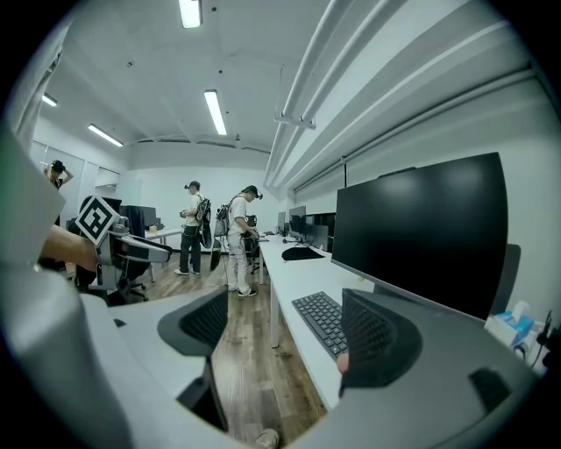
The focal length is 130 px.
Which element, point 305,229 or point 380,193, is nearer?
point 380,193

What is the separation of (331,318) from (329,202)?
1.58m

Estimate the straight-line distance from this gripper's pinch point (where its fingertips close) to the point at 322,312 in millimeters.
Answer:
357

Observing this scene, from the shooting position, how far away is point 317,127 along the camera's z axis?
4.452 feet

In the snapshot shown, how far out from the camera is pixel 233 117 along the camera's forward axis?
2.52 m

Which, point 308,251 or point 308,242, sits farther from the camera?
point 308,242

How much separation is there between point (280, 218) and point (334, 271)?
7.180 ft

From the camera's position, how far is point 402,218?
0.28 metres

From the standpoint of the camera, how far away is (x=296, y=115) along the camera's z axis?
2.04m

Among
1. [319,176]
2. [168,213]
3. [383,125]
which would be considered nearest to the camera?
[383,125]

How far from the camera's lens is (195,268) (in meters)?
2.19

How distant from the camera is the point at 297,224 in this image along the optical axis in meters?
1.69

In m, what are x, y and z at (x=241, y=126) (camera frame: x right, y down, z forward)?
(-1.045, -2.472, 2.875)

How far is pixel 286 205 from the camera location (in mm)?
3171

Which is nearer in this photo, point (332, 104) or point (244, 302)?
point (332, 104)

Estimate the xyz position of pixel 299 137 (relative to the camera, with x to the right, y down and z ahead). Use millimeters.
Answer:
(203, -1025, 1411)

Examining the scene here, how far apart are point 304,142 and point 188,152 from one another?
3800 millimetres

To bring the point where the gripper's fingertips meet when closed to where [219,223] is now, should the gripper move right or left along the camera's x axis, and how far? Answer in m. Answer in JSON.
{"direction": "left", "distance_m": 0.798}

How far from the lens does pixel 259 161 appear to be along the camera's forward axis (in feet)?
12.90

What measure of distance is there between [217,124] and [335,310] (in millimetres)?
3202

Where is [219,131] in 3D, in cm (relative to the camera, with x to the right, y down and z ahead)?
(-134.5, -197.6, 234.8)

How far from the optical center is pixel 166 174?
10.407 feet

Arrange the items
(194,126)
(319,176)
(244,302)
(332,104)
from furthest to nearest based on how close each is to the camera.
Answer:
(194,126), (319,176), (244,302), (332,104)

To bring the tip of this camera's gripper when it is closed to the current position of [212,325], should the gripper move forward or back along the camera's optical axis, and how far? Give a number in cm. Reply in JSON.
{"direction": "back", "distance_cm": 4.6}

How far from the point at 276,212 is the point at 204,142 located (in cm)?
331.8

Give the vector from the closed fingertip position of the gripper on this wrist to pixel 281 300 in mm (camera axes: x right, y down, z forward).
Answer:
(5, 237, 348)

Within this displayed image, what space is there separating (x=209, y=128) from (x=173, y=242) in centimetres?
342.6
